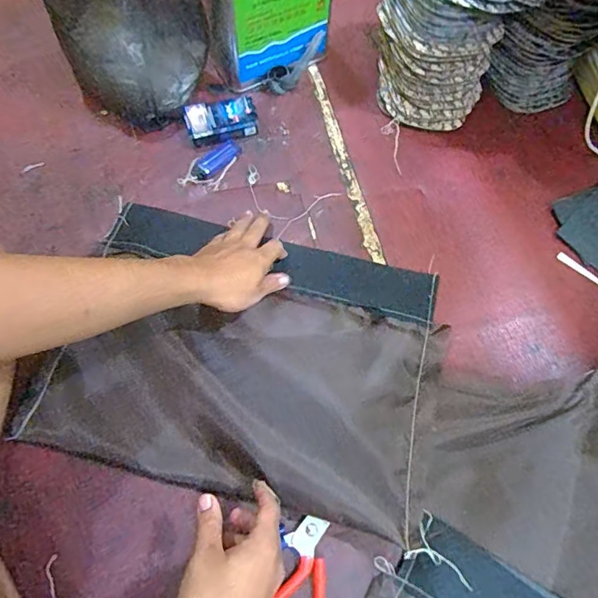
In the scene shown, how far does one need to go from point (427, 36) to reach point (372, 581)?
63.5 centimetres

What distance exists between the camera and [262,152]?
694 mm

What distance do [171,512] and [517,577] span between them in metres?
0.356

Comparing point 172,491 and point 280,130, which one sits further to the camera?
point 280,130

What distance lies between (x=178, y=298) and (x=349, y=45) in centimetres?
58.2

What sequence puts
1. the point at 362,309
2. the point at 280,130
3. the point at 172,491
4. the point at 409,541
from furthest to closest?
the point at 280,130, the point at 362,309, the point at 172,491, the point at 409,541

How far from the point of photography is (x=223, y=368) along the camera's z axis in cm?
56.2

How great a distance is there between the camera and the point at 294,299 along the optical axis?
1.935 feet

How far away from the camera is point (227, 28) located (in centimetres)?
64.1

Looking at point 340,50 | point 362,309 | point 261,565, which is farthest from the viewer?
point 340,50

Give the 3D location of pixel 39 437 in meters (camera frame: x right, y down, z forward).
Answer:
(-0.281, 0.149, 0.543)

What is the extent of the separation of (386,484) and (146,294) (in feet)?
1.003

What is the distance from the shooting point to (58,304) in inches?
15.68

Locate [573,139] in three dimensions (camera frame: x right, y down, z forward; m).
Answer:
(0.401, -0.233, 0.713)

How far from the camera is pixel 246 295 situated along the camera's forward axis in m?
0.532

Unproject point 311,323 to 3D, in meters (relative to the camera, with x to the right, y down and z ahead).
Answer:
(0.014, 0.029, 0.588)

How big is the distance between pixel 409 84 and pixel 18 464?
2.206 feet

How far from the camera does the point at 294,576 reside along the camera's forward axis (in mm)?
495

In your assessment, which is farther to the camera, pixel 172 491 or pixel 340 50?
pixel 340 50

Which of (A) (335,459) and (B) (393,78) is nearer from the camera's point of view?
(A) (335,459)

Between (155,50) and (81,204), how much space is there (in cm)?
22.6

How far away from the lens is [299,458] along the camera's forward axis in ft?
1.749

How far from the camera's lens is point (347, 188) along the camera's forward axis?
0.677 metres
